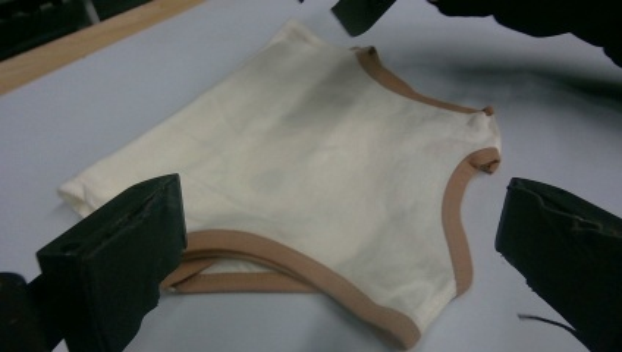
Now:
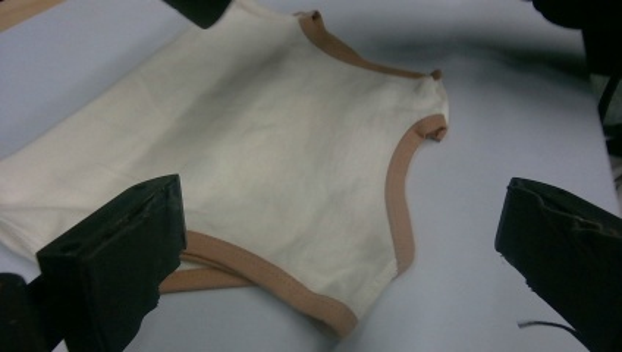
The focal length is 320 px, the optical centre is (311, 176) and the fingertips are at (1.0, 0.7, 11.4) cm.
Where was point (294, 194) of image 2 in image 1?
[356, 211]
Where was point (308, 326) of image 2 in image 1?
[373, 336]
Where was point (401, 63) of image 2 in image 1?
[453, 98]
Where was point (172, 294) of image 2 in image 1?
[241, 294]
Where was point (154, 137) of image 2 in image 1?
[227, 150]
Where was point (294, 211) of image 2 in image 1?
[357, 226]
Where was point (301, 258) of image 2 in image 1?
[364, 271]
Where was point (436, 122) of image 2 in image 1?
[489, 155]
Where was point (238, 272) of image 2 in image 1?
[306, 278]
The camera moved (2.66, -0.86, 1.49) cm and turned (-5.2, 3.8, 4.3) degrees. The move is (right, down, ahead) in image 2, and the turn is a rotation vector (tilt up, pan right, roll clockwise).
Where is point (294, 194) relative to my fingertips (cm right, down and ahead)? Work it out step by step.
Same point in image 1: (356, 211)
Lens distortion: small
With the camera's turn undone = (356, 211) rotated by (5.2, -3.8, -4.3) degrees = (336, 179)
Shift in x = 336 − 294 = 42 px
Pixels from centre = 336 − 311 = 25 px
Depth = (focal length × move right − pixels from centre × move ahead) ÷ shift = (320 × 2.66 − 25 × 1.49) ÷ 42 = (851.2 − 37.25) ÷ 42 = 813.95 ÷ 42 = 19.4 cm
Right of the camera = (x − centre x) × depth ÷ focal length = (294 − 311) × 19.4 ÷ 320 = -1.0 cm
Down from the camera = (y − centre y) × depth ÷ focal length = (194 − 176) × 19.4 ÷ 320 = 1.1 cm
Offset = (right, down, depth) − fingertips = (-1.0, 1.1, 19.4) − (1.0, 0.7, 11.4) = (-2.0, 0.4, 8.0) cm
Between the fingers? no
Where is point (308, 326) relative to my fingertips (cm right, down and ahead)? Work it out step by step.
Same point in image 1: (373, 336)
Lens distortion: small
With the camera's turn undone = (373, 336) rotated by (5.2, -3.8, -4.3) degrees = (359, 296)
Shift in x = 359 − 308 = 51 px
Pixels from centre = 359 − 311 = 48 px
Depth = (focal length × move right − pixels from centre × move ahead) ÷ shift = (320 × 2.66 − 48 × 1.49) ÷ 51 = (851.2 − 71.52) ÷ 51 = 779.68 ÷ 51 = 15.3 cm
Right of the camera = (x − centre x) × depth ÷ focal length = (308 − 311) × 15.3 ÷ 320 = -0.1 cm
Down from the camera = (y − centre y) × depth ÷ focal length = (326 − 176) × 15.3 ÷ 320 = 7.2 cm
Offset = (right, down, depth) − fingertips = (-0.1, 7.2, 15.3) − (1.0, 0.7, 11.4) = (-1.1, 6.5, 3.9) cm
Between the fingers? no
